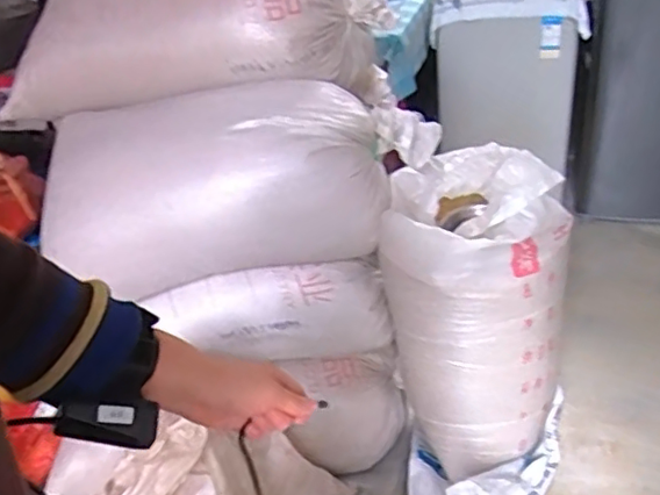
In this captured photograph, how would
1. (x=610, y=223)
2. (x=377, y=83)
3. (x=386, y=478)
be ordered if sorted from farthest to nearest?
(x=610, y=223) → (x=377, y=83) → (x=386, y=478)

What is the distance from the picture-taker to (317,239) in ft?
4.141

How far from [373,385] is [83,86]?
0.881 m

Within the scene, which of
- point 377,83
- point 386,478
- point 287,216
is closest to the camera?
point 287,216

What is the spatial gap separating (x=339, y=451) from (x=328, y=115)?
0.713 meters

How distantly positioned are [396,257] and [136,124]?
22.94 inches

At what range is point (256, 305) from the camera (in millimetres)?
1367

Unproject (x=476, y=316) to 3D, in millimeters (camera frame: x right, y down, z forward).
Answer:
(282, 133, 1257)

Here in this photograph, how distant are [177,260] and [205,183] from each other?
0.183m

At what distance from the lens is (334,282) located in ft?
4.392

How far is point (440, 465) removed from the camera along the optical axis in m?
1.481

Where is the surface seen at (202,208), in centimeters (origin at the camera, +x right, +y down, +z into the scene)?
(-23.2, -7.1, 125.1)

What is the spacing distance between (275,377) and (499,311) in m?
0.759

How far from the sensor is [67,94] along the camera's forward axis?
4.673 ft

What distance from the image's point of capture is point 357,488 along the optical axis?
56.54 inches

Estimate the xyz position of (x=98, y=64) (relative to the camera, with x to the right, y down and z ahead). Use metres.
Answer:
(-0.469, -0.371, 1.411)

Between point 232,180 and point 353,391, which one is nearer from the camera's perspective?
point 232,180

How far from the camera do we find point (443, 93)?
248.6 cm

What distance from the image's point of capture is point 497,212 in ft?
3.933

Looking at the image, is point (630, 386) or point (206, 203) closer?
point (206, 203)

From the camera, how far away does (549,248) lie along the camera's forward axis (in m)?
1.260

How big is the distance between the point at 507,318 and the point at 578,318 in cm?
70.3

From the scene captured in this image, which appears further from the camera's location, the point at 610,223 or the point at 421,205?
the point at 610,223
